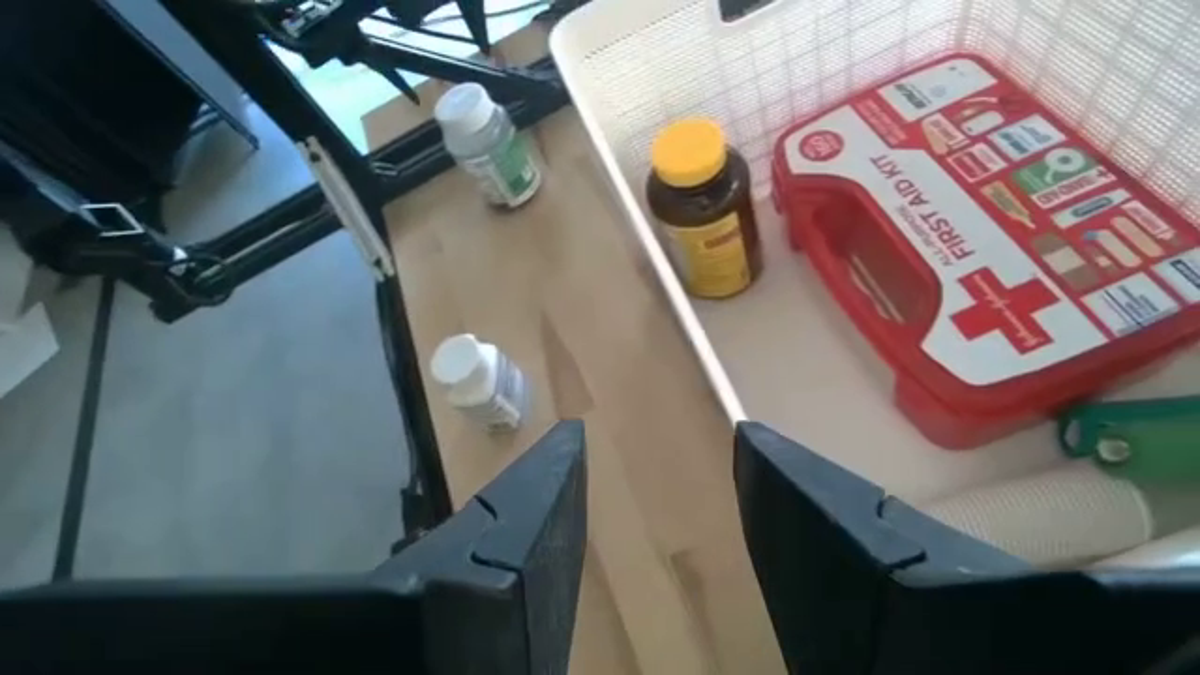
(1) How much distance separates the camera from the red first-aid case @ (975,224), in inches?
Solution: 14.0
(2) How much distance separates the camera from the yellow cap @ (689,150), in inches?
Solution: 15.2
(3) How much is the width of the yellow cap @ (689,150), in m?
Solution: 0.048
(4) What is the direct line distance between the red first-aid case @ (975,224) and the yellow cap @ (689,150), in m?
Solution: 0.176
